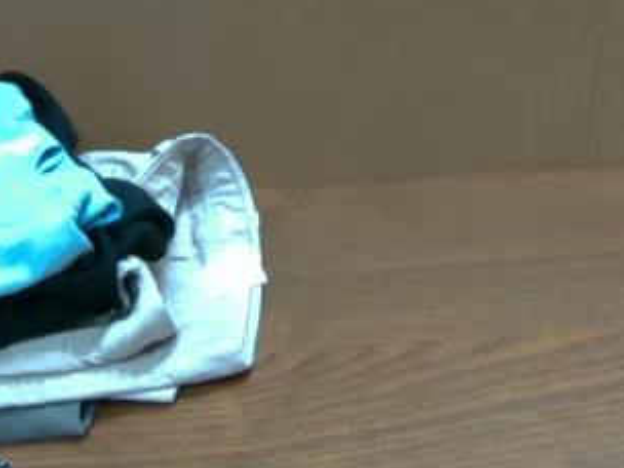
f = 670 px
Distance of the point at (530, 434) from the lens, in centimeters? 32.4 centimeters
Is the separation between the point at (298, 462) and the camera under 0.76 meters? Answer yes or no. Yes
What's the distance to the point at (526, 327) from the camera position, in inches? 15.8 inches
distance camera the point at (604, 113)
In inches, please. 23.0 inches
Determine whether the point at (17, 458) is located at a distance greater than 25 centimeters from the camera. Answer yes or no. Yes
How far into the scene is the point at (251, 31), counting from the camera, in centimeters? 55.5 centimeters
